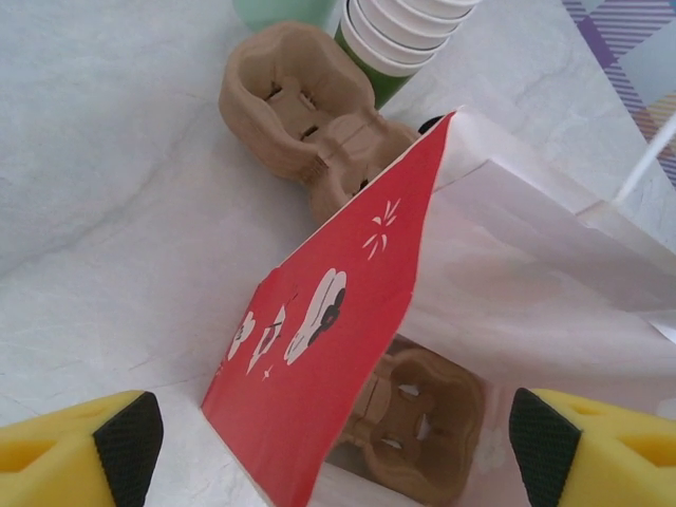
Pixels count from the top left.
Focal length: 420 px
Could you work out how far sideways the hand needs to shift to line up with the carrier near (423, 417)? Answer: 80 mm to the right
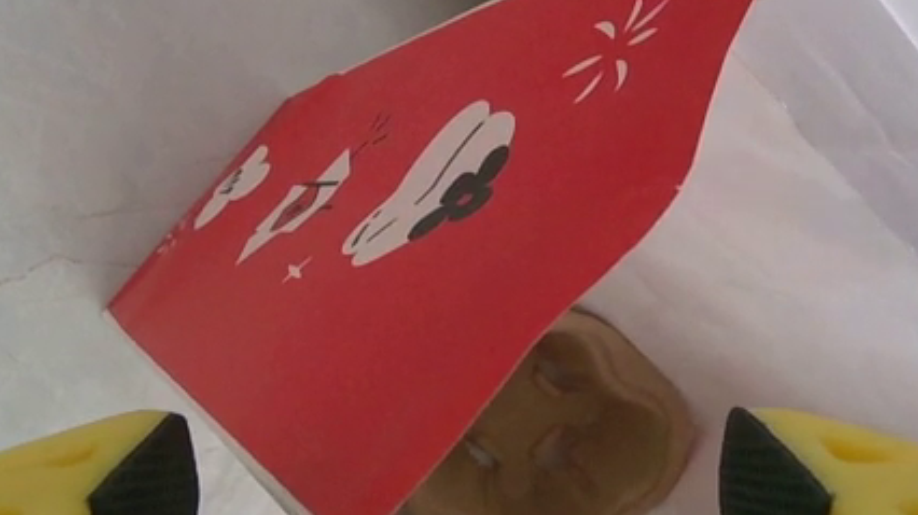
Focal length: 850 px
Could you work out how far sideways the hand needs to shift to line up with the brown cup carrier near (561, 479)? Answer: 46 mm to the right
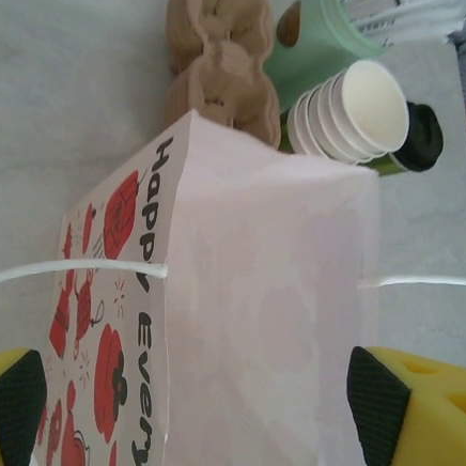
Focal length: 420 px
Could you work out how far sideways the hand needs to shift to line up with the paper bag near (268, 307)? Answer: 52 mm to the right
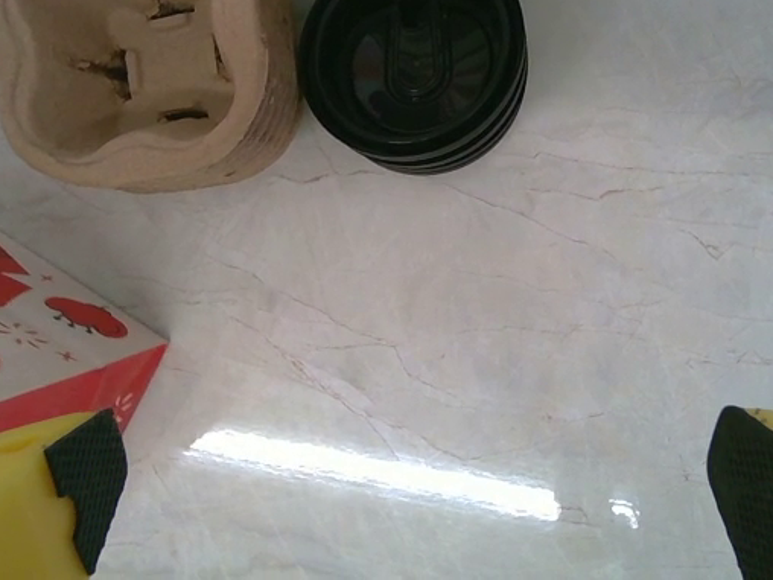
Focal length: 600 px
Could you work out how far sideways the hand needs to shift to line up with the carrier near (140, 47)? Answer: 117 mm to the left
